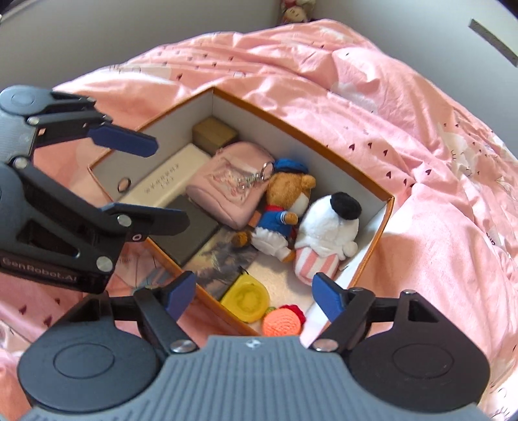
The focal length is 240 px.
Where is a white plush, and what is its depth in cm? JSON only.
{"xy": [327, 233], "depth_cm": 26.6}
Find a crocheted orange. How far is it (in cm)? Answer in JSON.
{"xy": [282, 322], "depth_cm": 25.4}
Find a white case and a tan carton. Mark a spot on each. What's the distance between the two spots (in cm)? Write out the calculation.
White case: at (168, 185), depth ≈ 32.8 cm
Tan carton: at (214, 133), depth ≈ 34.6 cm
Offset in the image plane ≈ 10.1 cm
Depth offset = 34.6 − 32.8 = 1.8 cm
Distance = √(offset in the image plane² + depth offset²) = √(10.1² + 1.8²) = 10.3 cm
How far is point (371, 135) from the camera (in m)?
0.385
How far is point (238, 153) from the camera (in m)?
0.329
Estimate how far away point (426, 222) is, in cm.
27.3
